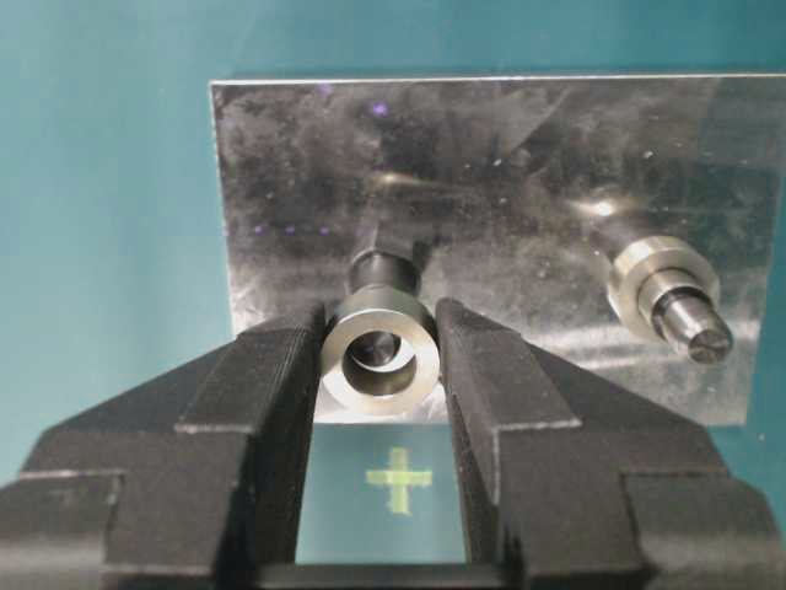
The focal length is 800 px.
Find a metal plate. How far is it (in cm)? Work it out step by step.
Position in the image: (504, 171)
Edge pixels: (229, 249), (770, 249)
Size in the image = 770 - 229 = 541 px
Actual size ≈ 14.7 cm
Depth = focal length · actual size / size in the image = 800 · 14.7 / 541 = 21.7 cm
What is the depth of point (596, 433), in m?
0.089
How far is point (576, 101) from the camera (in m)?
0.203
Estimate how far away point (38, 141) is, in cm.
23.5
